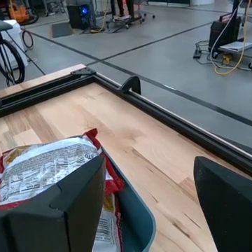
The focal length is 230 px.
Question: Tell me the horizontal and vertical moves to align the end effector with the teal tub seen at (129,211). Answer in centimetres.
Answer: left: 1.1, down: 13.7

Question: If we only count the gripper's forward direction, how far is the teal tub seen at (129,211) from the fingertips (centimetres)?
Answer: 12.9

